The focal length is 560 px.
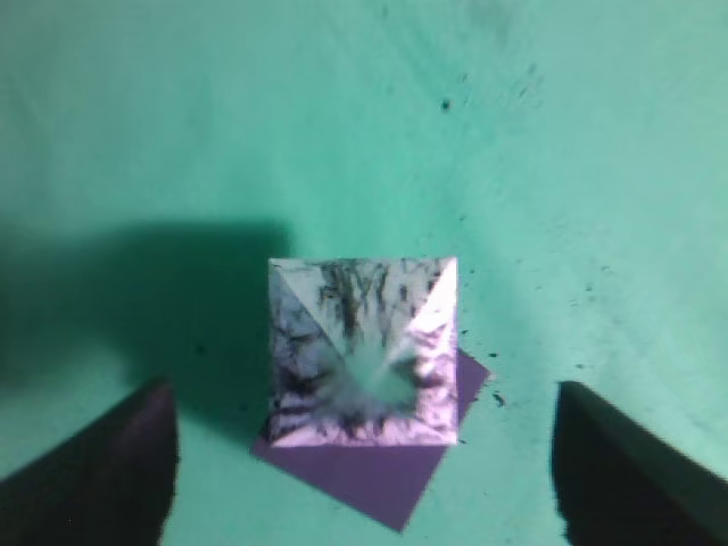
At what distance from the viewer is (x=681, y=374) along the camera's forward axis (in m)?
0.255

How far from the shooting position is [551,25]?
0.819 feet

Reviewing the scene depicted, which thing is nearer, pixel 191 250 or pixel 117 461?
pixel 117 461

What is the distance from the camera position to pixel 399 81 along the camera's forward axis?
246 millimetres

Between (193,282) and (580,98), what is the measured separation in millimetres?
188

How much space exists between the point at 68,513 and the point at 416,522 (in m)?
0.196

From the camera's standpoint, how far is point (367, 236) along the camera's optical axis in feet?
0.800

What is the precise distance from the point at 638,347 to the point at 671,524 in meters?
0.195

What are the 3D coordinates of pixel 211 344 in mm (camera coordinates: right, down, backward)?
(-67, 40, -243)

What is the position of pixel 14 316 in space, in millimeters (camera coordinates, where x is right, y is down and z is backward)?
(-151, 28, -241)

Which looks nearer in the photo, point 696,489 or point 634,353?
point 696,489

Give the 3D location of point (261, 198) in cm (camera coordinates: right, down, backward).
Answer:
(-4.6, -2.3, -24.3)

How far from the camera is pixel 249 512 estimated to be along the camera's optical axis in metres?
0.240

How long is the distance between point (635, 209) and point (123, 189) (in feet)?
0.735

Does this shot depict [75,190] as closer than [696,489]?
No

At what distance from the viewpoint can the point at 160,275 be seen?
24.7 cm

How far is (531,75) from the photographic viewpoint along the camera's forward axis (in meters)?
0.248

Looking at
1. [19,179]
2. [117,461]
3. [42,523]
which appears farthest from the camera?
[19,179]

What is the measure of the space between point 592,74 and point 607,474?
0.667 feet

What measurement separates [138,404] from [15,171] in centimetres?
19.1

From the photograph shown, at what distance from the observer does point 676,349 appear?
25.4 centimetres

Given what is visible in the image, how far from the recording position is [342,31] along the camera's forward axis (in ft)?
0.808

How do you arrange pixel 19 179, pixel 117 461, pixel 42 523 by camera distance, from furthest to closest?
pixel 19 179 > pixel 117 461 > pixel 42 523
